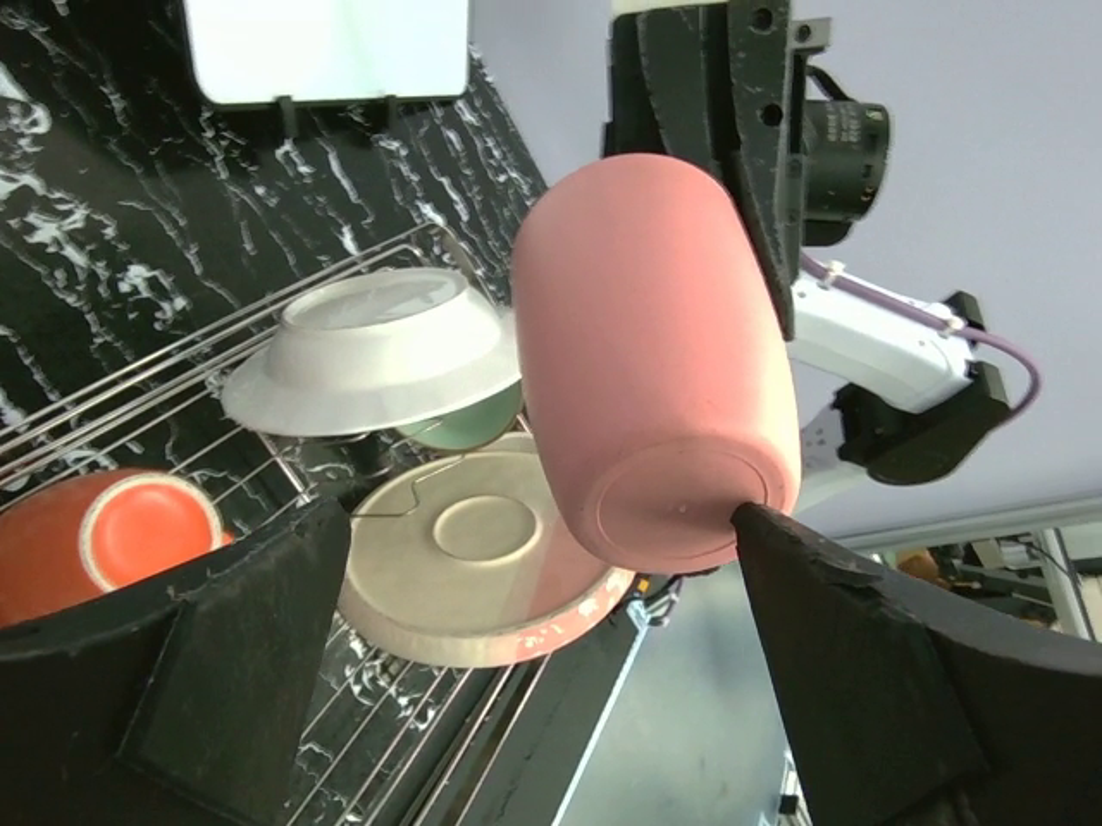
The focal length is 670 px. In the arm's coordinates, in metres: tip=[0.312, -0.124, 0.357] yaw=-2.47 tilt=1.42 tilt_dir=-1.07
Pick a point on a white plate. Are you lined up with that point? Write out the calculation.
White plate: pixel (469, 575)
Where the gripper would land, going straight down: (544, 506)
Offset right in the image ≈ 0.176 m (measured in the arm's xy plane; from this camera angle, the point appears left of the landing spot)
Offset up in the image ≈ 0.053 m (measured in the arm's xy plane; from this camera angle, the point appears below the landing spot)
Image right, in the arm's axes = (cos(yaw), sin(yaw)) = (cos(-2.47), sin(-2.47)) = (-0.783, -0.622)
Image up, in the arm's axes = (-sin(yaw), cos(yaw)) = (0.622, -0.783)
Move = offset right × image right + offset up × image up = 0.176 × (-0.783, -0.622) + 0.053 × (0.622, -0.783) = (-0.105, -0.151) m
New position = tip + move = (0.312, -0.124) + (-0.105, -0.151) = (0.207, -0.275) m
Distance to move = √((-0.105)² + (-0.151)²) = 0.184 m
Lined up (within 0.02 m)? 0.184 ≥ 0.02, so no
